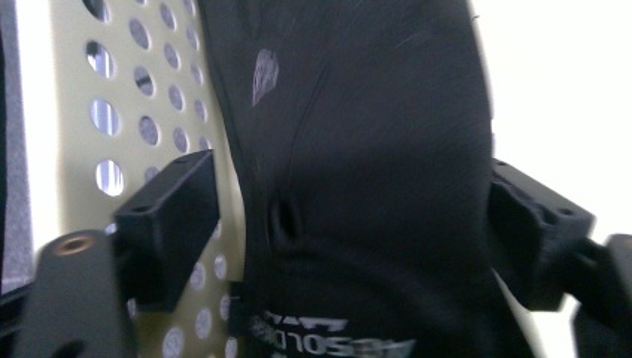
How much distance lies between the holed basket wall seen at x=140, y=96 and point x=43, y=27, point to point (centimetres)? Answer: 2.7 cm.
What is the depth value of the holed basket wall seen at x=140, y=96 (centimetres)? Answer: 9.8 cm.
What's the camera depth reading for point x=43, y=117 (centimetres)? Answer: 7.2 cm.
